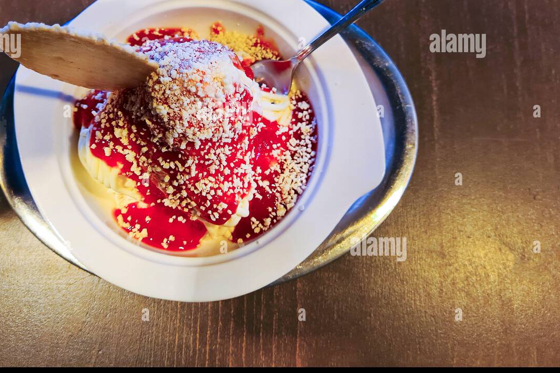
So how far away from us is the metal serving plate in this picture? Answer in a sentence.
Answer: The metal serving plate appears at a camera distance of 35.7cm.
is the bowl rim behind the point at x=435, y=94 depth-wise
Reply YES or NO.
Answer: NO
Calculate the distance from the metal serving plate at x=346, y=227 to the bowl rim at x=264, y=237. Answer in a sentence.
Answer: The distance separating the metal serving plate at x=346, y=227 and the bowl rim at x=264, y=237 is roughly 6.6cm.
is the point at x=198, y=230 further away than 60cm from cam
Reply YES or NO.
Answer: NO
